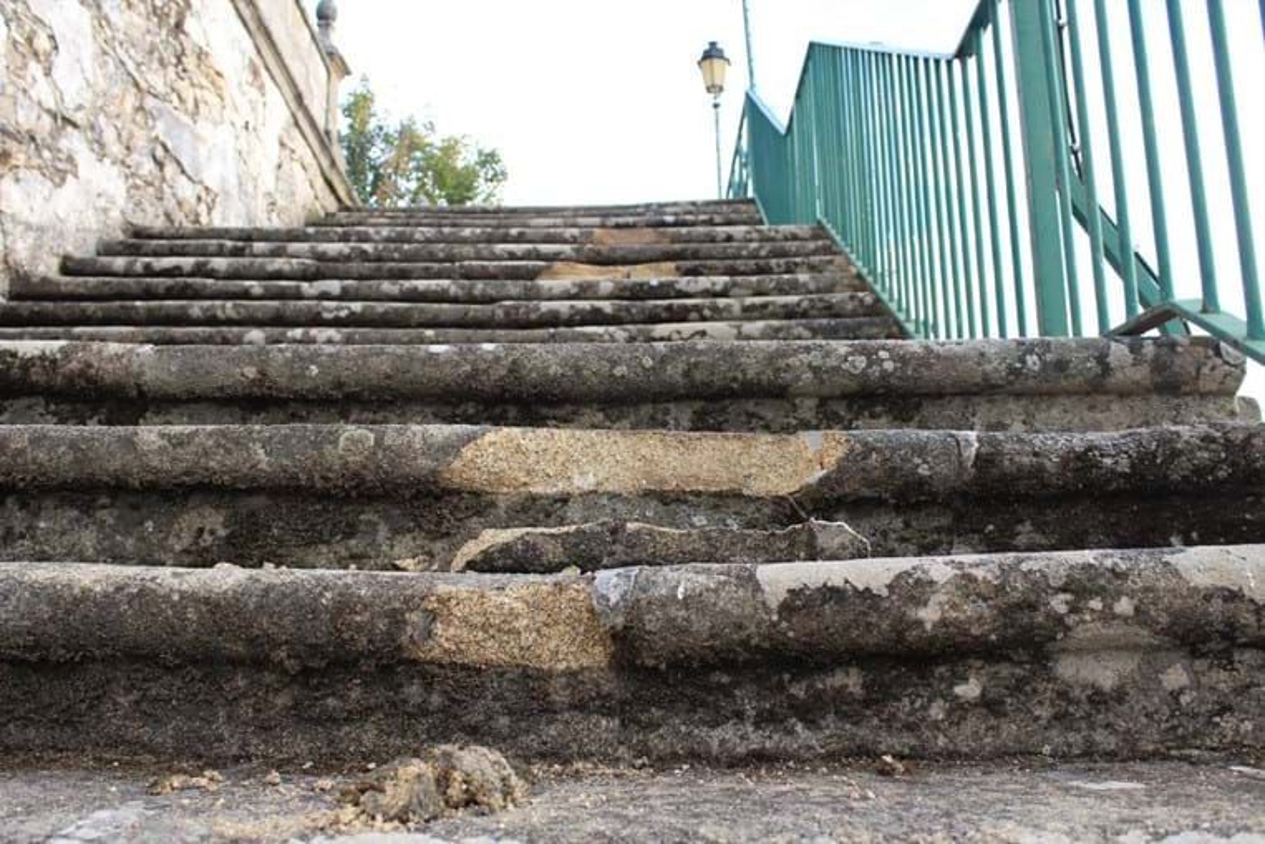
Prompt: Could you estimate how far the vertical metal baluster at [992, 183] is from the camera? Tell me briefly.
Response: The depth is 4.61 m.

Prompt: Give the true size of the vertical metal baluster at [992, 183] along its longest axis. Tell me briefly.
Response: I'd say 1.03 m.

